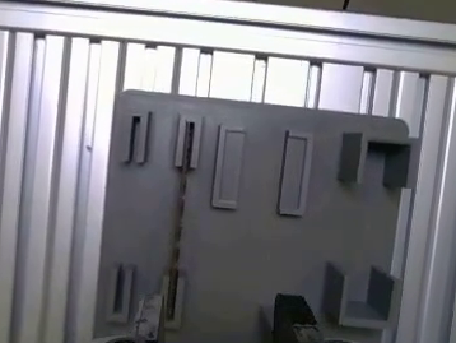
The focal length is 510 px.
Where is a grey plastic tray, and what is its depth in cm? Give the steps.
Location: (294, 194)
Edges: (104, 236), (389, 266)
Size in pixels = √((389 - 104)² + (266 - 236)²) = 287 px
Actual size ≈ 20.6 cm
Depth = focal length × actual size / size in pixels = 510 × 20.6 / 287 = 36.6 cm
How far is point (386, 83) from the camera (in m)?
0.360
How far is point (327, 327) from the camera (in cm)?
36.3
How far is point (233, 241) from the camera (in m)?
0.358
